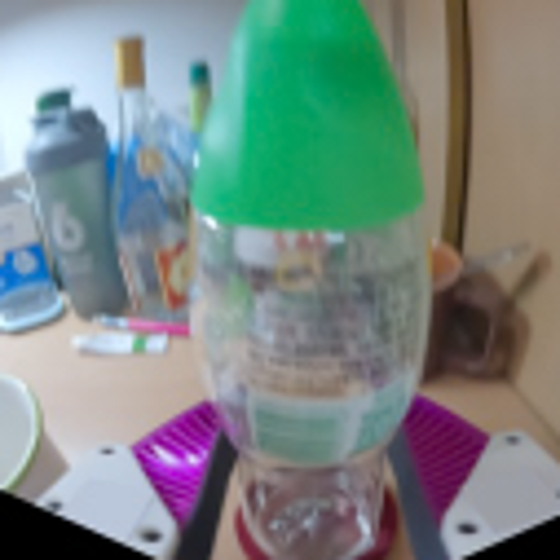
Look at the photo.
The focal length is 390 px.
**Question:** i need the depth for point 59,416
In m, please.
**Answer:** 0.259m

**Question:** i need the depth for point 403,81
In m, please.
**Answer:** 0.307m

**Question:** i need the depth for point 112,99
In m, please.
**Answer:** 0.542m

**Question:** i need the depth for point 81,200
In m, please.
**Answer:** 0.325m

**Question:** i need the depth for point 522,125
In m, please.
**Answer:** 0.205m

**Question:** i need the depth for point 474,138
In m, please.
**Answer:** 0.261m

